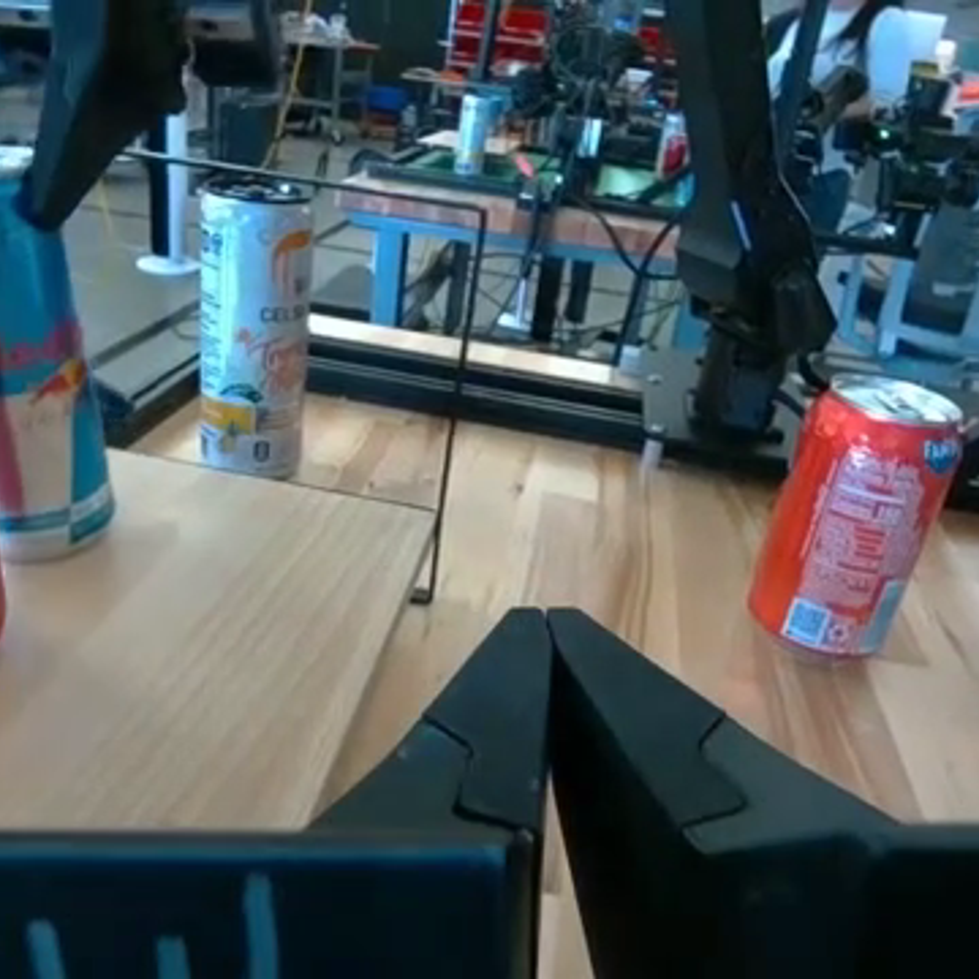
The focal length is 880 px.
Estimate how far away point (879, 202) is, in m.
1.676
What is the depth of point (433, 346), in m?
0.716
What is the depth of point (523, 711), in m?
0.076
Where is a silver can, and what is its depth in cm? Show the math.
Position in the image: (259, 243)
Edges: (203, 328), (309, 329)
Size in the image = sqrt((309 - 203)^2 + (329 - 328)^2) = 106 px
True size: about 5.6 cm
Distance = focal length * true size / size in the image = 880 * 5.6 / 106 = 46.5 cm
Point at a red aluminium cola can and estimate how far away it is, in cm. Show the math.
Position in the image: (882, 433)
Edges: (807, 652), (902, 383)
Size in the image = sqrt((902 - 807)^2 + (652 - 383)^2) = 285 px
True size: about 12.8 cm
Distance = focal length * true size / size in the image = 880 * 12.8 / 285 = 39.5 cm
